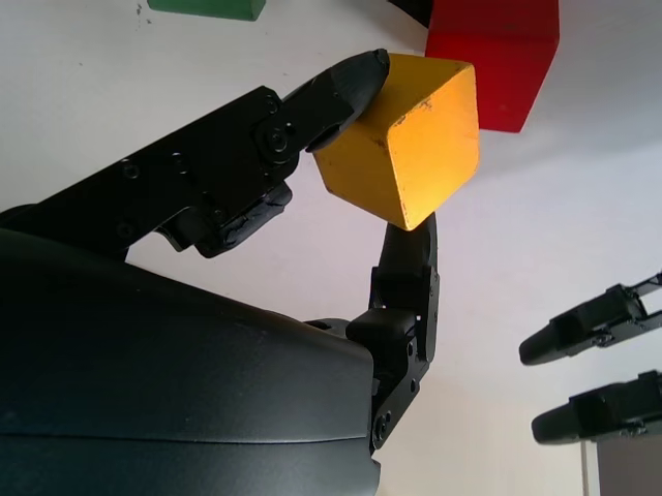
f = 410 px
Relative to the camera, is point (194, 172) farther off than point (468, 207)? no
Is point (258, 241) in excess of 920mm from the lens? no
From the camera, how far is the red block at (497, 42)? around 152mm
State how much farther from the camera point (361, 258) is than point (419, 17). around 231mm
